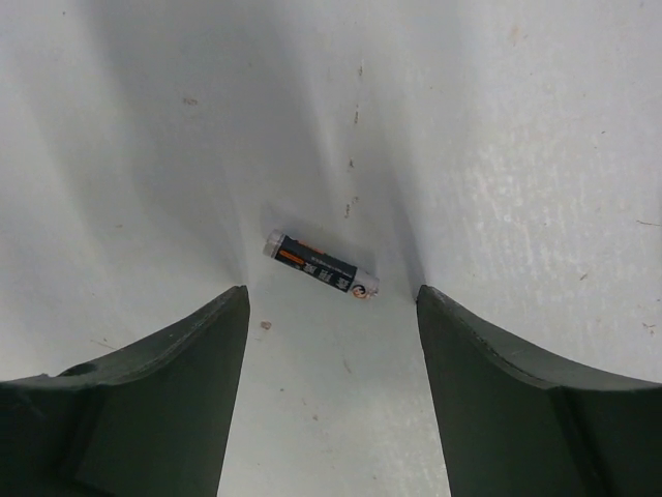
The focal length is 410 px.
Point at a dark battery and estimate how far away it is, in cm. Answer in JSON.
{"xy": [319, 264], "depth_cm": 14.8}
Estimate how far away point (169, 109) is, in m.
0.140
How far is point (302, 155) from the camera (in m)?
0.141
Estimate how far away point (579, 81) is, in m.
0.127
